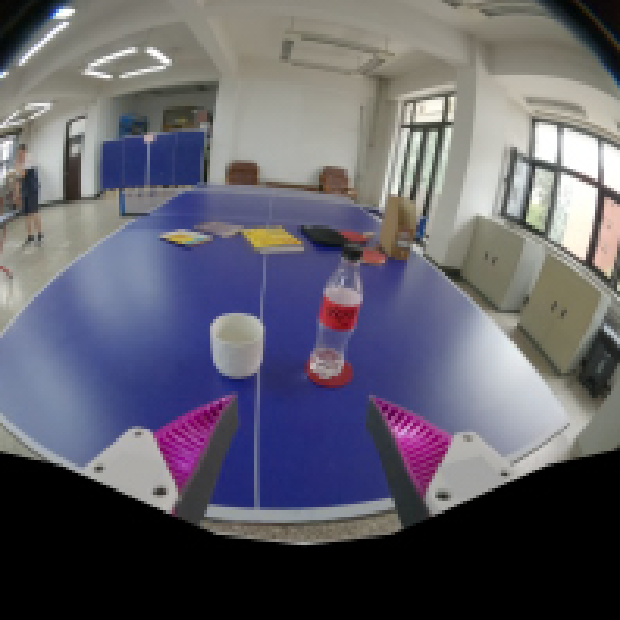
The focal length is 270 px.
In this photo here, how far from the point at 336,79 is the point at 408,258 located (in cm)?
635.7

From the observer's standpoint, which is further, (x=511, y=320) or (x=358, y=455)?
(x=511, y=320)

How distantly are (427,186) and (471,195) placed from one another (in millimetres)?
1803

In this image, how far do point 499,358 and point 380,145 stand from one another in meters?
6.62

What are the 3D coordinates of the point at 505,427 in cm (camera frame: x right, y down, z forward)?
(39.5, 24.3, 40.3)

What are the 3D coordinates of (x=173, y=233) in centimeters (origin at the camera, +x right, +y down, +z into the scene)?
(-59.5, -33.0, 105.9)

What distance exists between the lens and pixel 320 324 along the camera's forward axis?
43.9 cm

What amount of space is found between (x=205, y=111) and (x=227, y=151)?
1391 mm

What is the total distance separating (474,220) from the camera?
2986mm

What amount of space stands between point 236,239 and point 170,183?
6.04m

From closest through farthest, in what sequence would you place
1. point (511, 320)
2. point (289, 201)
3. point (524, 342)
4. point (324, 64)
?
point (289, 201), point (524, 342), point (511, 320), point (324, 64)

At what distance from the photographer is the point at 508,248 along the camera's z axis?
242.6cm

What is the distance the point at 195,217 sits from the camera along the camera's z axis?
1308mm

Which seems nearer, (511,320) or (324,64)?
(511,320)

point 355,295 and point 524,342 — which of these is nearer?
point 355,295

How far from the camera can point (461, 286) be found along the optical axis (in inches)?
124.37

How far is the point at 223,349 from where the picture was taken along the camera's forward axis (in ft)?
1.35

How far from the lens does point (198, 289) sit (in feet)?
2.29

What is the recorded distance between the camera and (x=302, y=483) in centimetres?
31.2

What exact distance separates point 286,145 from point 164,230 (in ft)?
18.81

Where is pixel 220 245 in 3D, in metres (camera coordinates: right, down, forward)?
(-0.346, -0.247, 1.003)

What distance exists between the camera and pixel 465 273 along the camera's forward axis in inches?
129.98

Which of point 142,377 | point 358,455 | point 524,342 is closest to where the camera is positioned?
point 358,455
